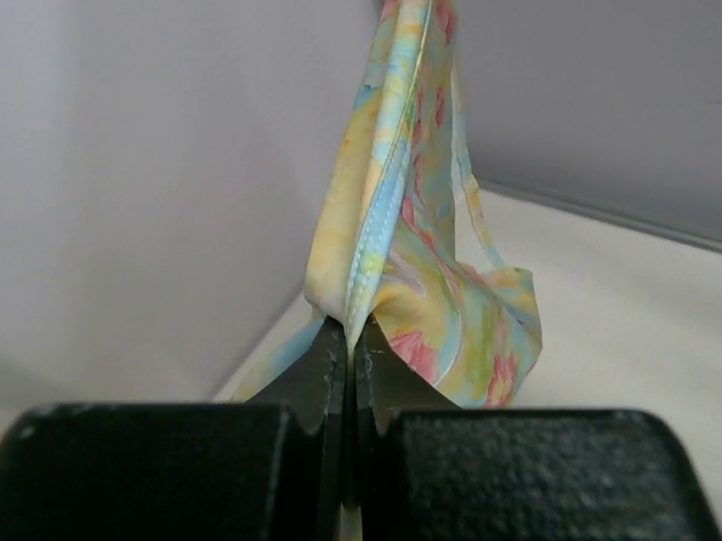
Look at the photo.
- How far from the camera would you say the spot at [226, 191] is? (in m)
- approx. 0.57 metres
- How far from the camera would you say the spot at [695, 262] is? (in m)
- approx. 0.57 metres
- How far from the camera would you say the spot at [562, 380] is? (in m)
- approx. 0.53 metres
- How far from the camera would you say the spot at [678, 188] is? (in m)
- approx. 0.63 metres
- How far from the camera would you say the spot at [607, 379] is? (in m)
- approx. 0.52 metres
- How far from the camera would you say the spot at [35, 386] is? (in m)
- approx. 0.47 metres
